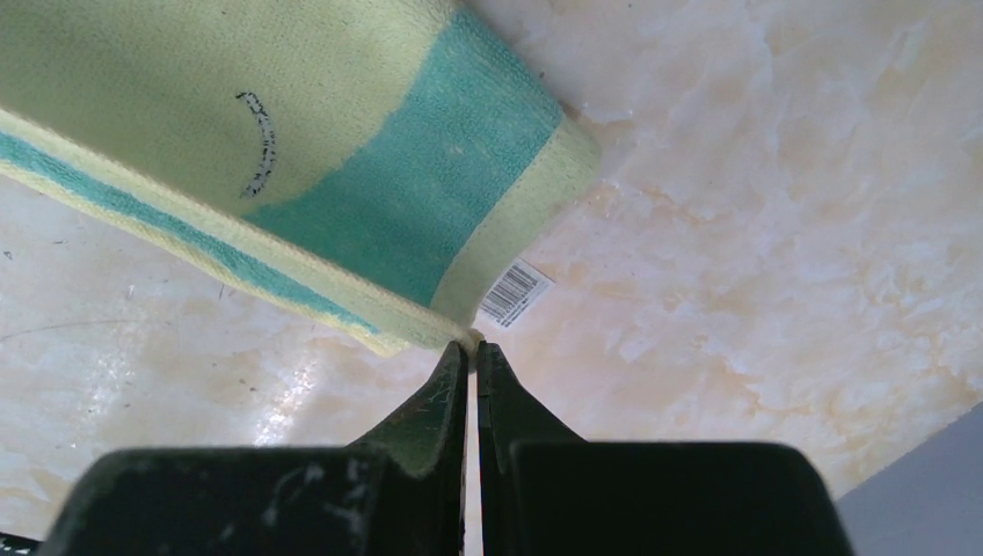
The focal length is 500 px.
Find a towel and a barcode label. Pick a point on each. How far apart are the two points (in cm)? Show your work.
Towel: at (232, 129), depth: about 15.2 cm
Barcode label: at (514, 292), depth: about 19.9 cm
Gap in the image plane: about 10.2 cm
Depth gap = 19.9 - 15.2 = 4.7 cm
Distance = sqrt(gap in the image plane^2 + depth gap^2) = sqrt(10.2^2 + 4.7^2) = 11.2 cm
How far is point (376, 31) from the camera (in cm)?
14.1
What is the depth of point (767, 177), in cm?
18.6
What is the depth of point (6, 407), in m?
0.198
